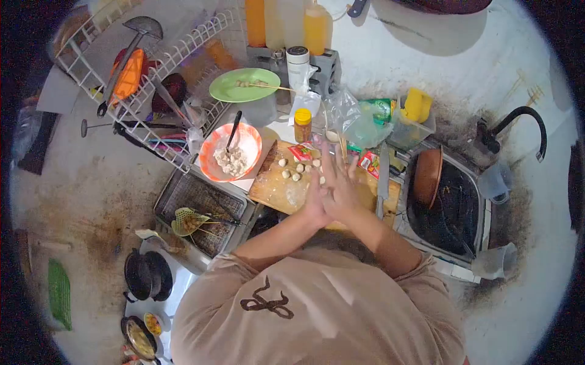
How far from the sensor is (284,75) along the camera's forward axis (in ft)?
1.66

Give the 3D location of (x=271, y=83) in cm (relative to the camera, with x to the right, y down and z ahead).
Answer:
(-7.7, -31.7, 50.2)

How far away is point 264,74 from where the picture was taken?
507 millimetres

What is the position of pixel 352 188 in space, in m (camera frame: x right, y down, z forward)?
(0.107, 0.002, 0.350)

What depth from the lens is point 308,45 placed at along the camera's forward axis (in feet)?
1.46

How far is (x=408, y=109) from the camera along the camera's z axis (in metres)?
0.45

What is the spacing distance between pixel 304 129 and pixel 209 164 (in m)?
0.29

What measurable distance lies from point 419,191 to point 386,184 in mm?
144

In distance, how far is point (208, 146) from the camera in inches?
19.56

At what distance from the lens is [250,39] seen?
47.2 centimetres

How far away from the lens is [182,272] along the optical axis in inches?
22.80

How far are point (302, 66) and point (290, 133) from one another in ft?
0.73

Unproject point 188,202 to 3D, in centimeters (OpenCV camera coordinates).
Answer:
(-49.8, 6.9, 75.8)

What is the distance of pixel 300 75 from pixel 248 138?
9.64 inches

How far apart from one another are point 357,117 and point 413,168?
0.27m

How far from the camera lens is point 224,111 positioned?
0.60m

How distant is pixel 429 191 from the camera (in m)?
0.49
